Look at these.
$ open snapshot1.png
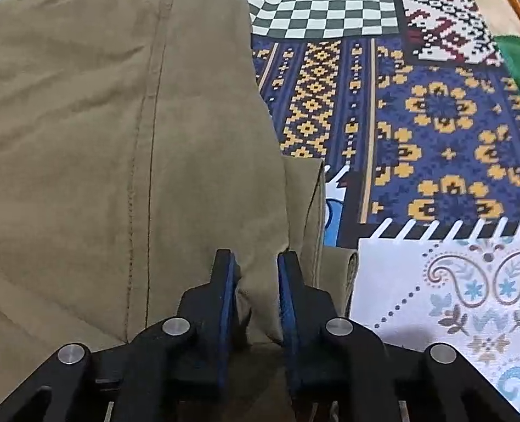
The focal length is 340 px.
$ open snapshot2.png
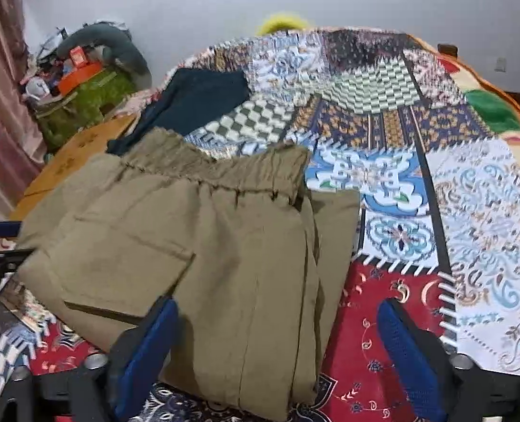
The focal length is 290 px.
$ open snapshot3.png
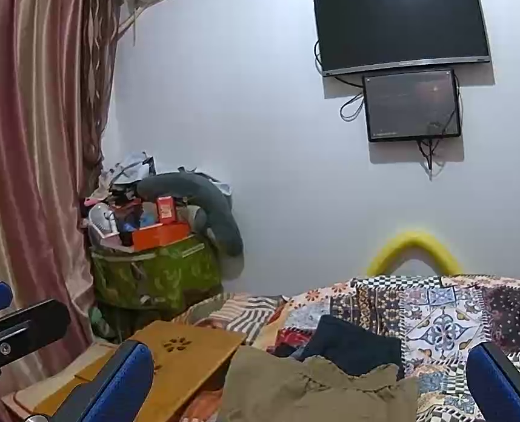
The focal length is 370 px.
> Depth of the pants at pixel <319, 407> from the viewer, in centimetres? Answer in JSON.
{"value_cm": 49.2}
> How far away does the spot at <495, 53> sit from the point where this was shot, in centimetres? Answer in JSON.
{"value_cm": 125.5}
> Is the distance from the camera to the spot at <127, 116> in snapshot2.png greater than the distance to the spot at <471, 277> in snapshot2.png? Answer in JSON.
{"value": true}
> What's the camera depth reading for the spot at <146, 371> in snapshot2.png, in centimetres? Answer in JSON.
{"value_cm": 7.7}
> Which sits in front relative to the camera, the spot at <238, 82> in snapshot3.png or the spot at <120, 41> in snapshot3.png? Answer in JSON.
{"value": "spot at <238, 82> in snapshot3.png"}
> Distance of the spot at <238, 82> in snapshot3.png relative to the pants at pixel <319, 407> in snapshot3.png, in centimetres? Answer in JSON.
{"value_cm": 163.9}
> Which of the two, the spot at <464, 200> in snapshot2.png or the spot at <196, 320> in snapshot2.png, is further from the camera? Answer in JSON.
{"value": "spot at <464, 200> in snapshot2.png"}
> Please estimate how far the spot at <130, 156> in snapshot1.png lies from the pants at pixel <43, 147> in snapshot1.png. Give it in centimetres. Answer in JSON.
{"value_cm": 3.9}
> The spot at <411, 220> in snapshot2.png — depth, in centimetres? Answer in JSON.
{"value_cm": 24.0}
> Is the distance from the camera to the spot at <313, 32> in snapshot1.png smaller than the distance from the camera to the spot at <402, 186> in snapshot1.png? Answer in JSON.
{"value": false}
